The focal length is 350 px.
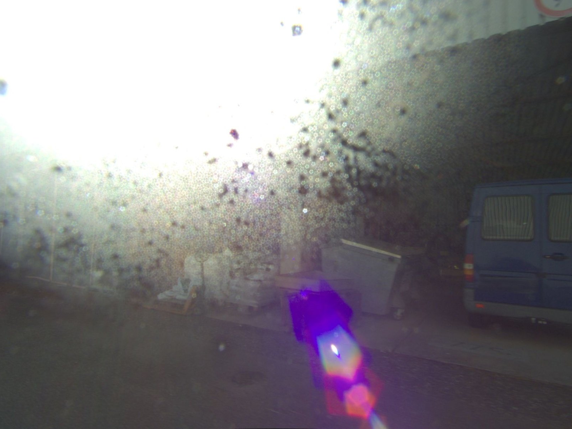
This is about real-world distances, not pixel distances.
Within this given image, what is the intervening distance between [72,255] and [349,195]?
14.8 metres

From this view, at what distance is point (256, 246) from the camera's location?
1032cm

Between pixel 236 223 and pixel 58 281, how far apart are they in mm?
5198

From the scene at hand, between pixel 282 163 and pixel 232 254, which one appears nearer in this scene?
pixel 232 254

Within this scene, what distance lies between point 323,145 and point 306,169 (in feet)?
11.3

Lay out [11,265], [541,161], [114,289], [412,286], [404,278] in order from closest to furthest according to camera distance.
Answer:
[404,278], [412,286], [114,289], [11,265], [541,161]

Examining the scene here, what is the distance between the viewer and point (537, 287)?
4887 mm

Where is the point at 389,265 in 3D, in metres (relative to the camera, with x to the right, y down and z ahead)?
(1.83, 0.88, 6.29)

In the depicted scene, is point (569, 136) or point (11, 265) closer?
point (11, 265)

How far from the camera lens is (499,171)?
49.3 feet

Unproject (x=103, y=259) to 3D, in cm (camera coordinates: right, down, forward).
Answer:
(-600, 142, 1133)

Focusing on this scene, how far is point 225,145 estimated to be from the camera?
14.3 m

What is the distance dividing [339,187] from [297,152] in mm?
6028

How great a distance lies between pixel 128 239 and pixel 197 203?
8.10 feet

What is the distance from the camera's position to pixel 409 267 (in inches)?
266

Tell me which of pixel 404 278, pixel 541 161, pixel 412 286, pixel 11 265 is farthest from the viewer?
pixel 541 161

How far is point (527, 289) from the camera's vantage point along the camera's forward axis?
4.99 m

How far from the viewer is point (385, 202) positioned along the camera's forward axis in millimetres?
19359

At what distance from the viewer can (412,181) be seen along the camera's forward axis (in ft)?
57.4

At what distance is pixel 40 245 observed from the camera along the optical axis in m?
10.7

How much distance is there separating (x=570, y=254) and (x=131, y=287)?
7920 millimetres

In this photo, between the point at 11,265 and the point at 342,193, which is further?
the point at 342,193

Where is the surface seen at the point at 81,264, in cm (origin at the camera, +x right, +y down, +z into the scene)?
(-626, 145, 1051)
